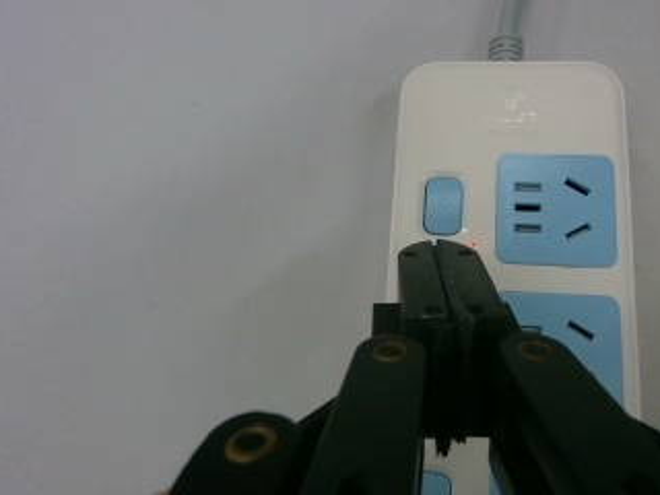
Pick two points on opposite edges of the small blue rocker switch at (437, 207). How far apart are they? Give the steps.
Real span: about 1.1 cm
Opposite edges: (423, 207), (460, 207)
Apparent span = 460 - 423 = 37 px
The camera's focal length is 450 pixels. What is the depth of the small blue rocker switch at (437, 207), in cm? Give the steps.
Distance from the camera = focal length * real span / apparent span = 450 * 1.1 / 37 = 13.4 cm
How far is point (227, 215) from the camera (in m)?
0.176
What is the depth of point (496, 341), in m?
0.077
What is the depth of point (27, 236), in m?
0.182
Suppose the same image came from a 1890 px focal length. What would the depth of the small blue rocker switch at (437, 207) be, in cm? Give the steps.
Distance from the camera = focal length * real span / apparent span = 1890 * 1.1 / 37 = 56.2 cm
